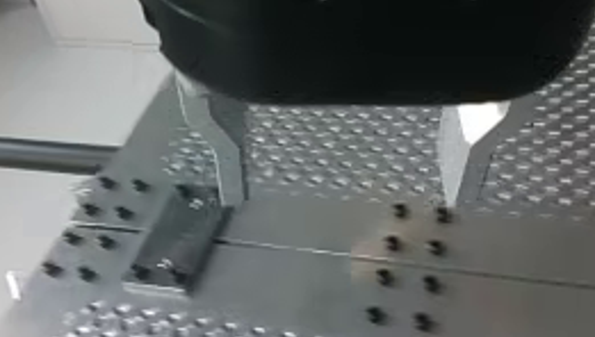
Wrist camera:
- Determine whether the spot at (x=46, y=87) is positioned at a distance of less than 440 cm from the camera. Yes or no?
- yes
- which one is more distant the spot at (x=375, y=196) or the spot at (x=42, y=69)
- the spot at (x=42, y=69)
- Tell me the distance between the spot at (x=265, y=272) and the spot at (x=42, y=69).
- about 174.9 cm
